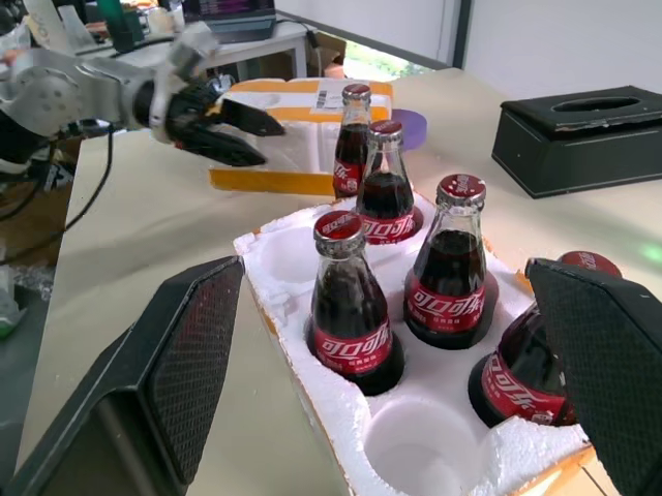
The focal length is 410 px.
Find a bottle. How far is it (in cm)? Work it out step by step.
Location: (353, 341)
Edges: (312, 316), (383, 294)
Size in the image = √((383 − 312)² + (316 − 294)²) = 74 px
Actual size ≈ 4.6 cm
Depth = focal length × actual size / size in the image = 410 × 4.6 / 74 = 25.5 cm
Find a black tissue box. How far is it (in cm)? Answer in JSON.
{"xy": [564, 144], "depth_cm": 48.5}
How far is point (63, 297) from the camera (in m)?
0.453
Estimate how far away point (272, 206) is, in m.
0.570
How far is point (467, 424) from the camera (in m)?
0.239
